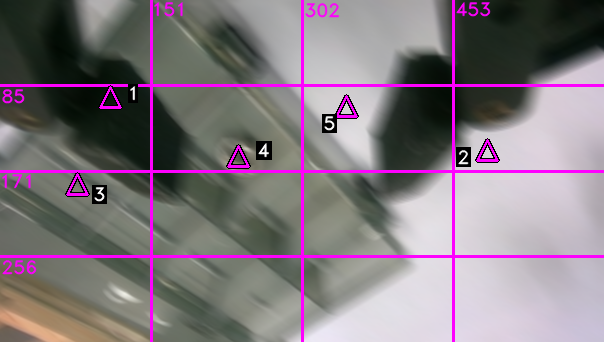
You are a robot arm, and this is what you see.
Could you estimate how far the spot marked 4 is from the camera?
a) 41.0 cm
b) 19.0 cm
b) 19.0 cm

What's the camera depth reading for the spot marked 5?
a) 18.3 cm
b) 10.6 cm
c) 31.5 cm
a) 18.3 cm

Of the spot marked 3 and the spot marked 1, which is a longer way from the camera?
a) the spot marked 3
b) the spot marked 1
a) the spot marked 3

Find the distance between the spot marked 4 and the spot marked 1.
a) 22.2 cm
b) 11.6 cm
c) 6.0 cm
b) 11.6 cm

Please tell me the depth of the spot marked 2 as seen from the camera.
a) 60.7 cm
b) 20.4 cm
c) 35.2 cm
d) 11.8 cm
b) 20.4 cm

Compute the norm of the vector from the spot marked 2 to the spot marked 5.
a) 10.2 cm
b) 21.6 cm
a) 10.2 cm

